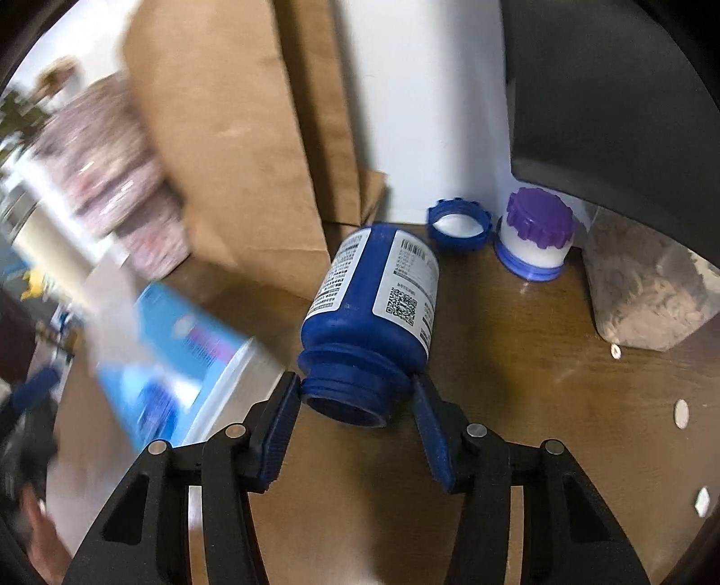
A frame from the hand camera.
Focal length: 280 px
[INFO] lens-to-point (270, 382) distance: 0.17 metres
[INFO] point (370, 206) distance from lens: 0.19 metres
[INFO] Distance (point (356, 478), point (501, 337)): 0.13 metres
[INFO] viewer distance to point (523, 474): 0.06 metres
